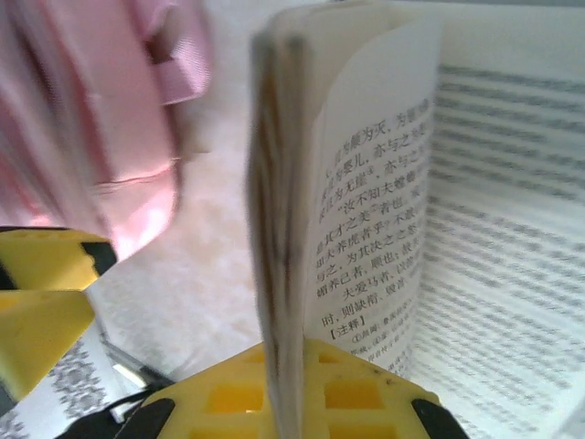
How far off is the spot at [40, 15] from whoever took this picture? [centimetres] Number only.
18.3
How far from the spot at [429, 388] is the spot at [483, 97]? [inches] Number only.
5.7
